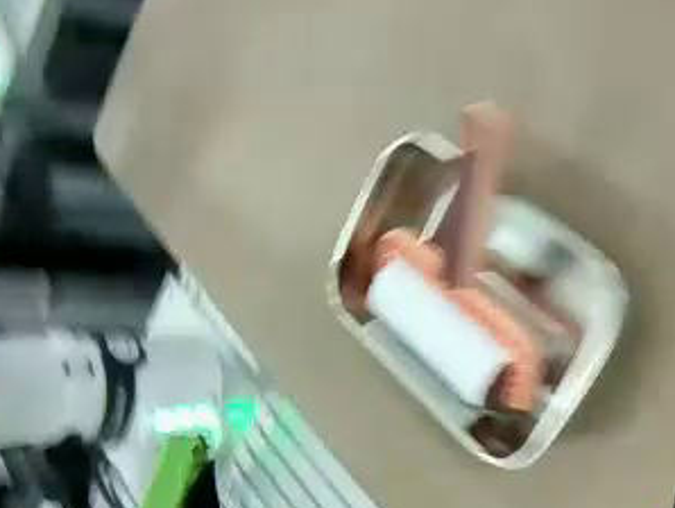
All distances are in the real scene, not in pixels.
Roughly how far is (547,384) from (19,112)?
1643 millimetres

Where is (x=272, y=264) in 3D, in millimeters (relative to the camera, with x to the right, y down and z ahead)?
(-52, 8, 659)

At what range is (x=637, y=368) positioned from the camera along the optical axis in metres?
0.418

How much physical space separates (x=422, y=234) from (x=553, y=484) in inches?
6.85

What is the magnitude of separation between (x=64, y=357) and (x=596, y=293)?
0.601 meters

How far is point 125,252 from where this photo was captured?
1.997 meters

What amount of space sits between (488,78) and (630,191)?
0.436ft

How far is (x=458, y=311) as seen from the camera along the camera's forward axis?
0.459 metres

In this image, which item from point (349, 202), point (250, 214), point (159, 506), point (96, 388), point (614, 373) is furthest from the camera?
point (96, 388)

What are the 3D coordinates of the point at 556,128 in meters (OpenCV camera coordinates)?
(0.129, -0.075, 0.472)

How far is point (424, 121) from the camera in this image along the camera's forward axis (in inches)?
21.75

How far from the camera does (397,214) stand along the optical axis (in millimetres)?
512

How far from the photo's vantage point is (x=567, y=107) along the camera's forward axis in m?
0.468

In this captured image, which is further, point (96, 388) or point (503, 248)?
point (96, 388)

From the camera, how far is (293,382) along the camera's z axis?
62.8cm

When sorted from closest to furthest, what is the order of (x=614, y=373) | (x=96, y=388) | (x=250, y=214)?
(x=614, y=373) < (x=250, y=214) < (x=96, y=388)

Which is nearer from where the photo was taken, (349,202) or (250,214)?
(349,202)

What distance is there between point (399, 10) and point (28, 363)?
19.56 inches

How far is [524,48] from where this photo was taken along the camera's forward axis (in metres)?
0.495

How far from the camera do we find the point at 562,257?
43.7 centimetres

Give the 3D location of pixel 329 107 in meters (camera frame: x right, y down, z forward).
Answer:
(-0.007, -0.112, 0.629)

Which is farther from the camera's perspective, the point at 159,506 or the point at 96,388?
the point at 96,388

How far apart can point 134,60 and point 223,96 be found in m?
0.209
